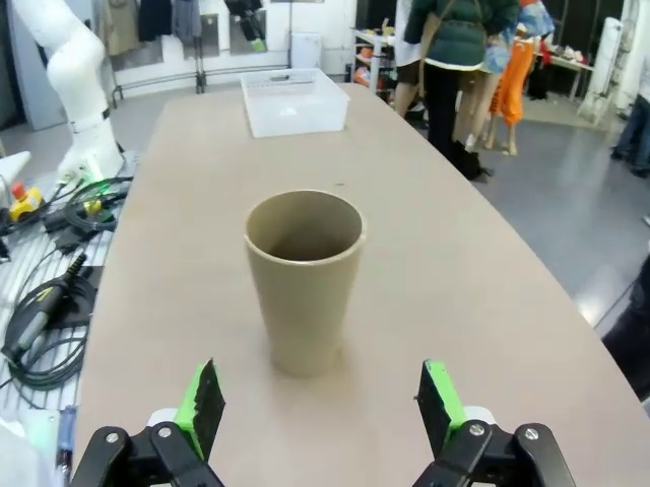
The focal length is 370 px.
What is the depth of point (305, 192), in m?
0.282
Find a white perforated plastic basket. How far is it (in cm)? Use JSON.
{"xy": [303, 88], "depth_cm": 92.4}
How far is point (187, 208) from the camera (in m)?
0.533
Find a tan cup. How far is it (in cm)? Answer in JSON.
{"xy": [306, 235], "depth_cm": 30.8}
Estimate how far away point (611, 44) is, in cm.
331.8
